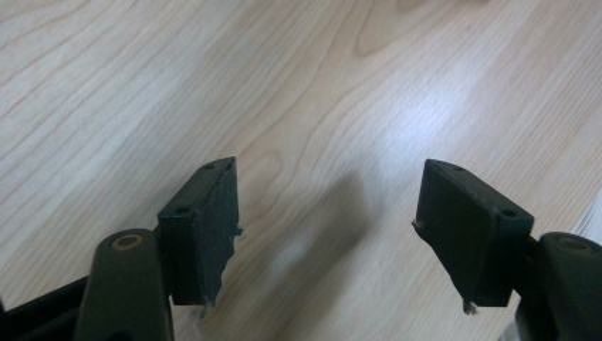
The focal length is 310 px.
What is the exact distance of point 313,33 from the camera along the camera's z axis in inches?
4.96

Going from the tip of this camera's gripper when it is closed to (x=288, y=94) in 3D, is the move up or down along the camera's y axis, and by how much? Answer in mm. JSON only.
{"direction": "up", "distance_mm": 38}

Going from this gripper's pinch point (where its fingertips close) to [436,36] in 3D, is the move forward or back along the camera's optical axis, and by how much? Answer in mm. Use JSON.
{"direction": "forward", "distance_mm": 20}

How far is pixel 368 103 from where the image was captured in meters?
0.13

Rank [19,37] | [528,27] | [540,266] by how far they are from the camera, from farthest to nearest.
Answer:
[528,27], [19,37], [540,266]

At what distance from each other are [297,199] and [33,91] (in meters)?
0.10

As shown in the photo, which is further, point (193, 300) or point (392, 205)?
point (392, 205)

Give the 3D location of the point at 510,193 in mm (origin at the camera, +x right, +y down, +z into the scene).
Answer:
(93, 10, 136)

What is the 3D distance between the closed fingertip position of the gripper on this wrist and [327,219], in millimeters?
16

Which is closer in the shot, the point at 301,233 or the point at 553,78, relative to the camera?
the point at 301,233

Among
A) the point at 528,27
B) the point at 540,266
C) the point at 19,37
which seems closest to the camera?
the point at 540,266

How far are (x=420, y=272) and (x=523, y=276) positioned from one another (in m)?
0.06

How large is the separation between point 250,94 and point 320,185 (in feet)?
0.15

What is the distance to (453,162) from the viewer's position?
133mm

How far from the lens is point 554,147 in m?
0.14

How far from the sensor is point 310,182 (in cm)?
12.3

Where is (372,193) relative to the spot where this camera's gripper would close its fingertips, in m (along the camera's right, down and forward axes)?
(0.020, 0.002, 0.013)

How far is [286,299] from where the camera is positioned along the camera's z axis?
0.393 feet

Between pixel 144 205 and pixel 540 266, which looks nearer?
pixel 540 266

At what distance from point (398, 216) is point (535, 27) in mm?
111

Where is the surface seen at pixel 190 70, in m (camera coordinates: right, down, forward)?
(-0.042, -0.039, 0.118)

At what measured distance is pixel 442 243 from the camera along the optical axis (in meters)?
0.09

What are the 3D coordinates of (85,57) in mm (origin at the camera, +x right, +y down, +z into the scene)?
(-79, -42, 113)

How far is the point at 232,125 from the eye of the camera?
0.12 metres

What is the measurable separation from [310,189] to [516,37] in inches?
4.66

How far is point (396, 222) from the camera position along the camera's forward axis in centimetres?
12.8

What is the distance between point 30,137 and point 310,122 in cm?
10.2
